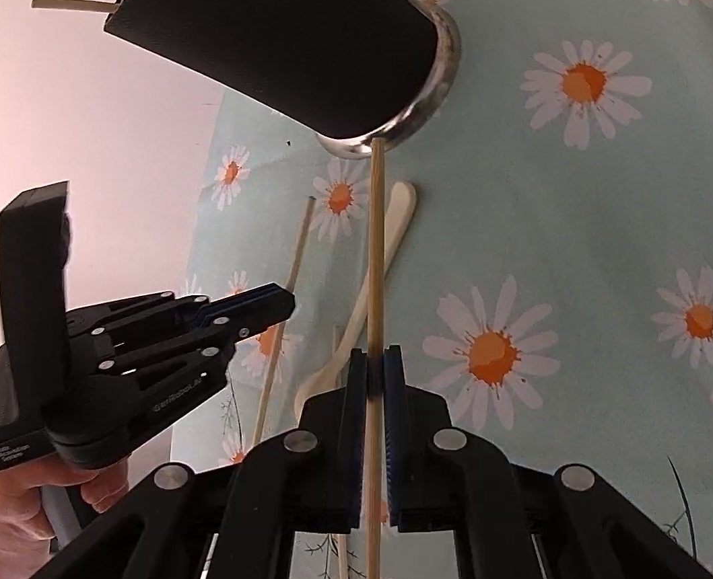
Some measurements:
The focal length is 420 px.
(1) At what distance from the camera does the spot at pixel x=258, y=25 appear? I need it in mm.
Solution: 143 millimeters
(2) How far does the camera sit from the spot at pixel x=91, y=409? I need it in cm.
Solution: 13.0 centimeters
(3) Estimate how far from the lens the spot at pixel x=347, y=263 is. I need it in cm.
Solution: 23.8 centimeters
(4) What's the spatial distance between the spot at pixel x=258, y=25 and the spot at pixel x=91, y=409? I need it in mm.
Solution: 167 millimeters
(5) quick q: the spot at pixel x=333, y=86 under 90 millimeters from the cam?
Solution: no
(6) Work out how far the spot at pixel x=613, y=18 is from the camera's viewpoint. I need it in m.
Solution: 0.140 meters
